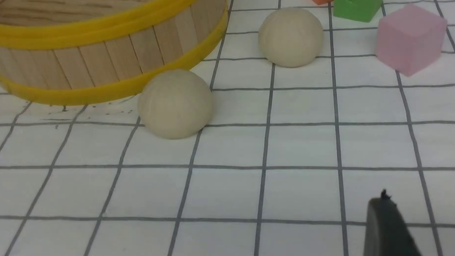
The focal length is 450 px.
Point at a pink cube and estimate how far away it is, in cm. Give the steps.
Pixel: (411, 29)
Edge pixels: (378, 25), (440, 54)
Size in the image = √((440 − 378)² + (54 − 25)²) = 68 px
True size ≈ 5.1 cm
Depth = focal length × true size ÷ size in the image = 450 × 5.1 ÷ 68 = 33.8 cm
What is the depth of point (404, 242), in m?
0.090
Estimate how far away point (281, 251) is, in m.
0.242
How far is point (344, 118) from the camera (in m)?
0.306
